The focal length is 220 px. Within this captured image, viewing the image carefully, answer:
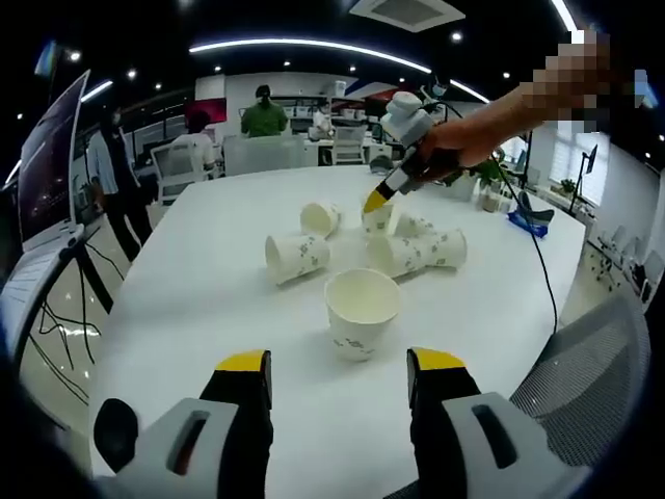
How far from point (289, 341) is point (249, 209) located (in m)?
0.46

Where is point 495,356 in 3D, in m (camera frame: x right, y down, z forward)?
(0.206, 0.139, 0.209)

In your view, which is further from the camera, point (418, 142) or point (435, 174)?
point (435, 174)

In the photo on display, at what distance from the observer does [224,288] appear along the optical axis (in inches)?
12.25

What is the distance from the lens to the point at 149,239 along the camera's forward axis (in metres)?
0.44

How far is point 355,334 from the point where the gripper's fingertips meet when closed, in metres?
0.07

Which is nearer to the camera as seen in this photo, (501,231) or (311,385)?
(311,385)

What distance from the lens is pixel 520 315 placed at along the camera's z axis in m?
0.26

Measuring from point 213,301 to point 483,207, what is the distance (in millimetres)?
901

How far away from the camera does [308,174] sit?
3.249 feet

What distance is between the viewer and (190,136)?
1299 millimetres

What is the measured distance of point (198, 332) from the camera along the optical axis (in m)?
0.23

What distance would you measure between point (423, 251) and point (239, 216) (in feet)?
1.51

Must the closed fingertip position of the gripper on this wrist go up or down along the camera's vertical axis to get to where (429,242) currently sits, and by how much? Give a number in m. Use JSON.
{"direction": "up", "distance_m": 0.062}

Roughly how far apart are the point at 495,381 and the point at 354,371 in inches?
6.92

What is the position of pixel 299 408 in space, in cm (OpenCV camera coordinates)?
(-3.7, 15.4, 17.1)

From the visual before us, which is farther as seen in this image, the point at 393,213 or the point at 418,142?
the point at 393,213

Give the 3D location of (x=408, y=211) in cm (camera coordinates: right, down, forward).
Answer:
(20.8, -11.1, 61.5)

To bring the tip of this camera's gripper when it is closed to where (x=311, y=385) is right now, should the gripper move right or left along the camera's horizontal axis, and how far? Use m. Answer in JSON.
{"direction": "left", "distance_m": 0.025}

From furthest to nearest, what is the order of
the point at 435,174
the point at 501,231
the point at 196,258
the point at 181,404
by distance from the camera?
1. the point at 501,231
2. the point at 196,258
3. the point at 435,174
4. the point at 181,404

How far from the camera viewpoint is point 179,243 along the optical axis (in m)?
0.42

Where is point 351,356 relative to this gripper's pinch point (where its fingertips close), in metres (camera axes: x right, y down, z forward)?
(0.017, 0.061, 0.088)

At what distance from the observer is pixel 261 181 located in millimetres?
864

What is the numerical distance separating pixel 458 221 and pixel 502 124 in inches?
16.70

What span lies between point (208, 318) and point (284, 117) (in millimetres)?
2384

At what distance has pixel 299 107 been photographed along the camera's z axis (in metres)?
4.15

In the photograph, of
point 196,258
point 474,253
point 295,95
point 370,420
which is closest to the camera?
point 370,420
